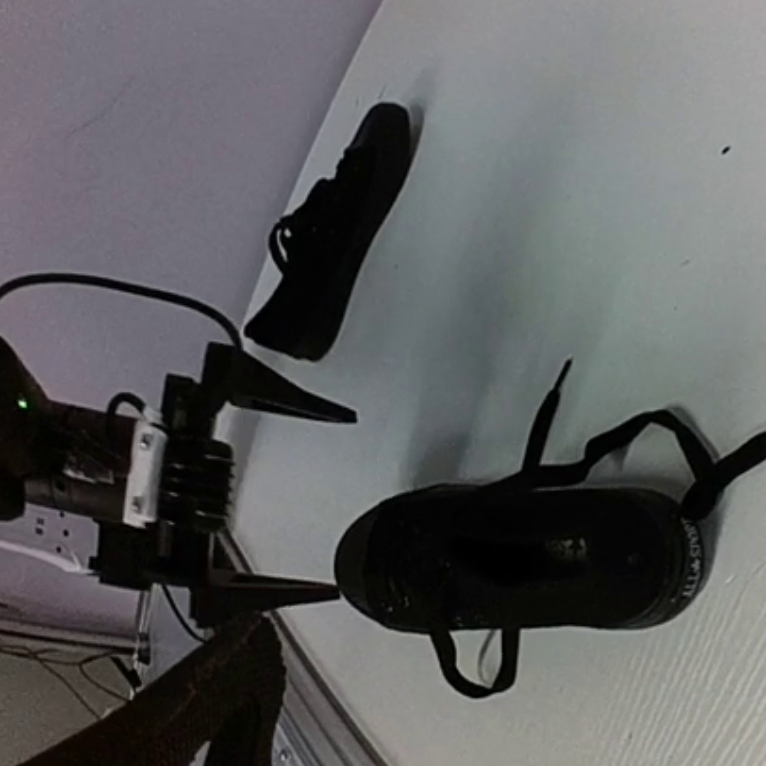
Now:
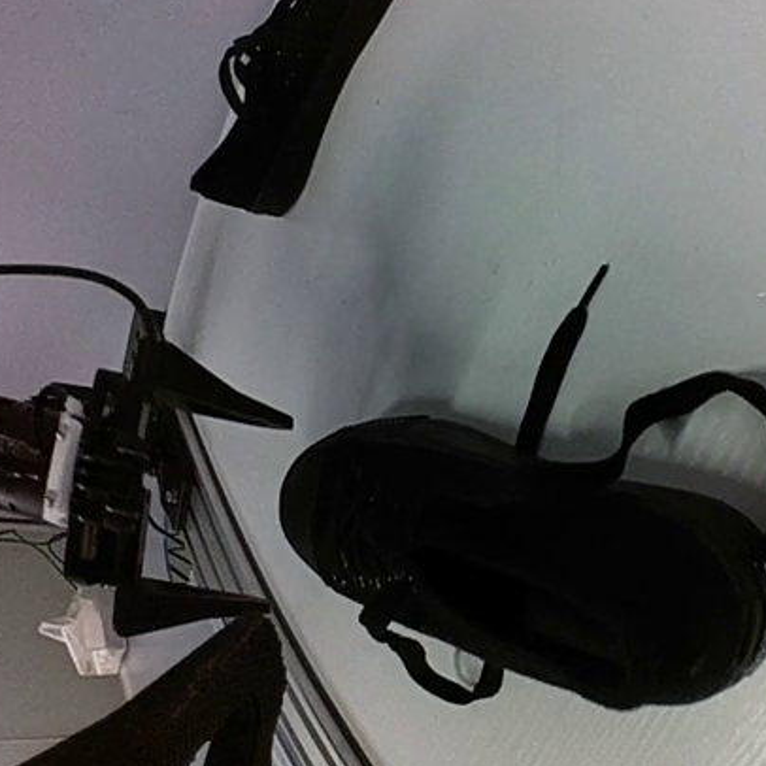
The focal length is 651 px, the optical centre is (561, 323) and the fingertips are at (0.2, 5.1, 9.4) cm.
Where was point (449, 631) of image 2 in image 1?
[476, 602]
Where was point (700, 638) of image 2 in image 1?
[643, 569]
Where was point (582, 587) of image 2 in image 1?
[563, 549]
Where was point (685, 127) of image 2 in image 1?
[613, 261]
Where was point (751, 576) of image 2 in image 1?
[672, 525]
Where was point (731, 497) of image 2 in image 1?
[658, 486]
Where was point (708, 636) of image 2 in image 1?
[648, 561]
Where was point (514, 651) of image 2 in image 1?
[525, 598]
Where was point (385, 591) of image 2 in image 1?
[426, 596]
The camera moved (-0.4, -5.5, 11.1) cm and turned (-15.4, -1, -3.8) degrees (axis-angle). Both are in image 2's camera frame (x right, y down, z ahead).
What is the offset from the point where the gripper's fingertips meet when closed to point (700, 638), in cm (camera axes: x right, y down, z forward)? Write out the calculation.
In image 1: (643, 569)
Lens distortion: significant, but it mostly cancels in the depth
Without the rotation = (643, 569) rotated by (15.4, 1, 3.8) degrees = (639, 389)
Parallax in y = 389 − 638 = -249 px
Pixels from centre = 389 − 323 = 66 px
Depth = (focal length × move down − pixels from centre × move ahead) / parallax = (651 × (-5.5) − 66 × 11.1) / (-249) = (-3580.5 − 732.6) / (-249) = -4313.1 / (-249) = 17.3 cm
Right of the camera ≈ 4.1 cm
Down from the camera ≈ 9.2 cm
From the fingertips = (right, down, depth) − fingertips = (4.1, 9.2, 17.3) − (0.2, 5.1, 9.4) = (3.9, 4.1, 7.9) cm
Between the fingers? no
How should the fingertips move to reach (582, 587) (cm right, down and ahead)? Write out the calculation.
In image 1: (563, 549)
Lens distortion: significant, but it mostly cancels in the depth
Without the rotation = (563, 549) rotated by (15.4, 1, 3.8) degrees = (565, 366)
Parallax in y = 366 − 587 = -221 px
Pixels from centre = 366 − 323 = 43 px
Depth = (focal length × move down − pixels from centre × move ahead) / parallax = (651 × (-5.5) − 43 × 11.1) / (-221) = (-3580.5 − 477.3) / (-221) = -4057.8 / (-221) = 18.4 cm
Right of the camera ≈ 0.6 cm
Down from the camera ≈ 7.9 cm
From the fingertips = (right, down, depth) − fingertips = (0.6, 7.9, 18.4) − (0.2, 5.1, 9.4) = (0.4, 2.8, 9.0) cm
Between the fingers? no
